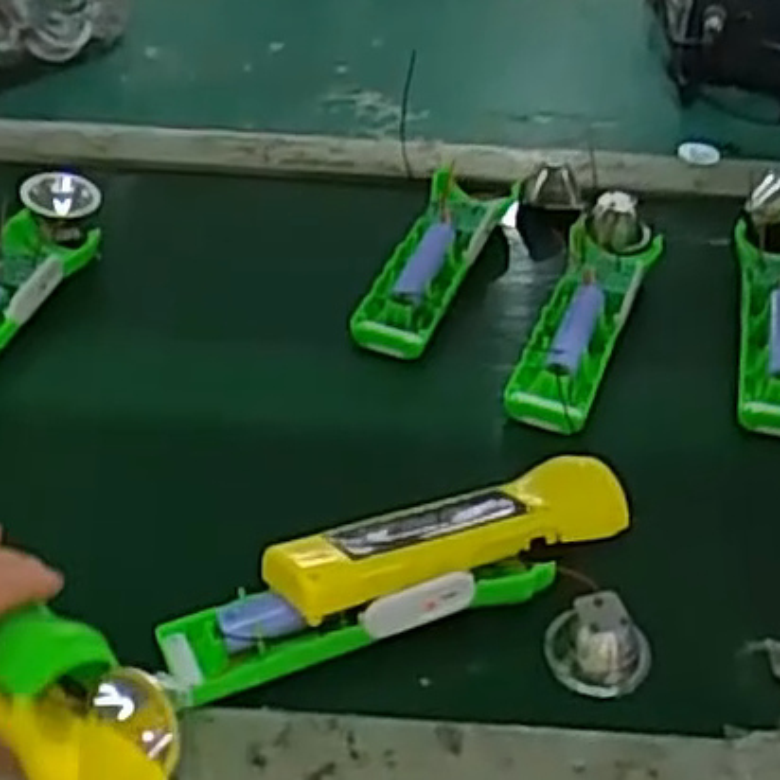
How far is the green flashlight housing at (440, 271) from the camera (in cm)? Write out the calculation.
Opposite edges: (516, 183), (406, 360)
True span ~ 12.0 cm
Span in pixels = sqrt((516 - 406)**2 + (360 - 183)**2) = 208 px
Focal length ~ 1220 px
Distance = focal length * true span / span in pixels = 1220 * 12.0 / 208 = 70.4 cm
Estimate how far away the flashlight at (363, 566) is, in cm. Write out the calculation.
Opposite edges: (160, 649), (628, 499)
True span ~ 20.6 cm
Span in pixels = sqrt((628 - 160)**2 + (649 - 499)**2) = 491 px
Distance = focal length * true span / span in pixels = 1220 * 20.6 / 491 = 51.2 cm
